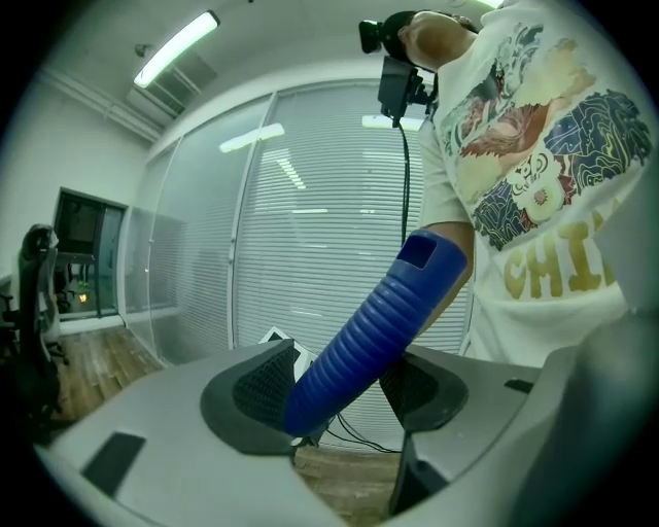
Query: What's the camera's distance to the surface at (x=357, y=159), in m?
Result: 0.724 metres
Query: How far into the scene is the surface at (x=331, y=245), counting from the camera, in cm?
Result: 73.3 centimetres
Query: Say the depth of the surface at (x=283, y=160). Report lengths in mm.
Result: 801 millimetres
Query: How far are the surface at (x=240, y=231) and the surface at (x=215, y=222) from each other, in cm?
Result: 23.1 centimetres
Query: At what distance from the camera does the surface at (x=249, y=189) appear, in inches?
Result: 32.8 inches
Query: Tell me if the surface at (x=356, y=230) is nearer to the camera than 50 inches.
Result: yes
